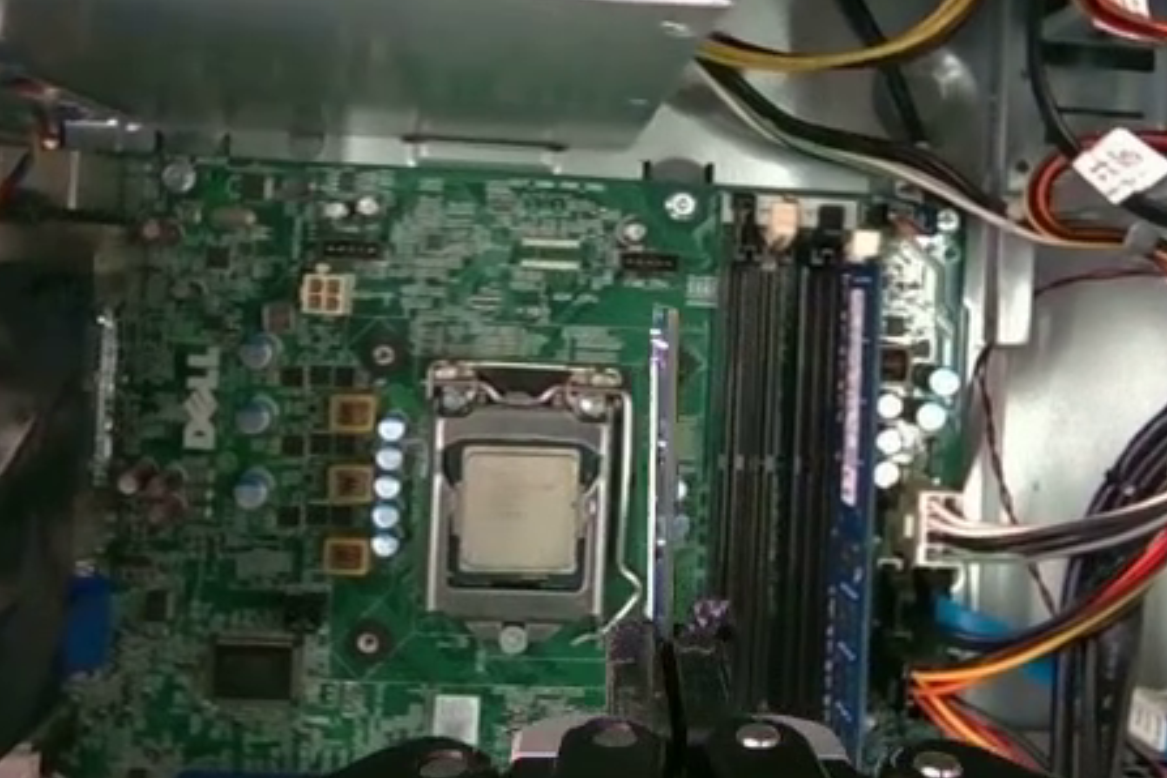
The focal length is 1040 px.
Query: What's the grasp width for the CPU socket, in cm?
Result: about 4.5 cm
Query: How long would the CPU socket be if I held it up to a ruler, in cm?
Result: about 6.6 cm
